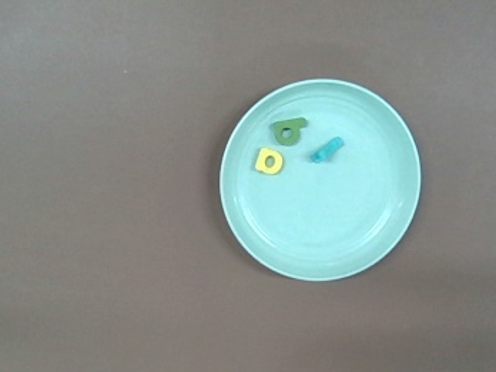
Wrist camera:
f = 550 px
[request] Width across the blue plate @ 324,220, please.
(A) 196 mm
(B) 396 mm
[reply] (A) 196 mm
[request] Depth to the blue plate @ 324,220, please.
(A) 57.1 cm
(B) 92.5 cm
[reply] (A) 57.1 cm
